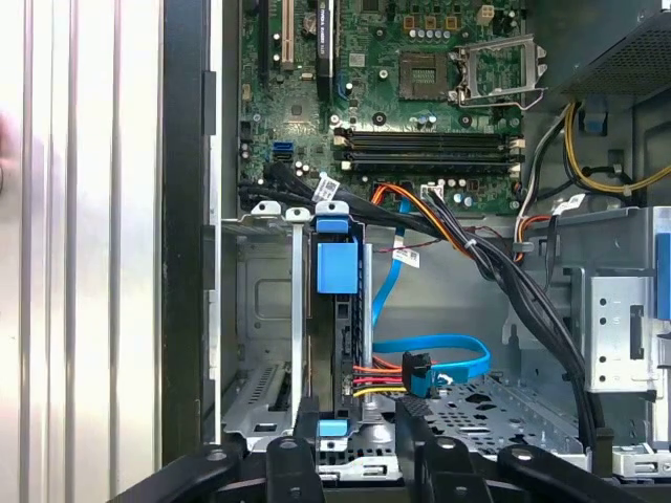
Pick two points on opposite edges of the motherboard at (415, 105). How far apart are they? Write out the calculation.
Actual size ~ 24.0 cm
Edge pixels: (241, 103), (519, 107)
Apparent size = sqrt((519 - 241)**2 + (107 - 103)**2) = 278 px
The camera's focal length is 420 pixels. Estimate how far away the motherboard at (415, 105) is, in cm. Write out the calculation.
Distance = focal length * actual size / apparent size = 420 * 24.0 / 278 = 36.3 cm
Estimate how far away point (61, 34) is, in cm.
37.1
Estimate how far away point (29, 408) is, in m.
0.367
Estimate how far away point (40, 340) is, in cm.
36.7
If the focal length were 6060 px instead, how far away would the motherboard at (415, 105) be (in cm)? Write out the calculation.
Distance = focal length * actual size / apparent size = 6060 * 24.0 / 278 = 523.2 cm
